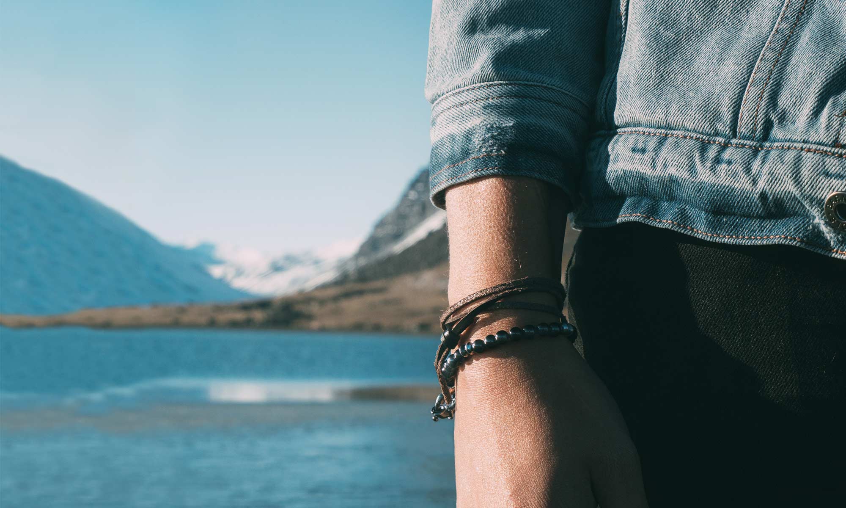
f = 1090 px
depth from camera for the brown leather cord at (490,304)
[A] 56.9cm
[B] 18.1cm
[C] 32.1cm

A

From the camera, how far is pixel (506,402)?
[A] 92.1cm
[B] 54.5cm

B

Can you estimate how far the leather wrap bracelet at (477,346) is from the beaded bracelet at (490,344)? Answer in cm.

0.8cm

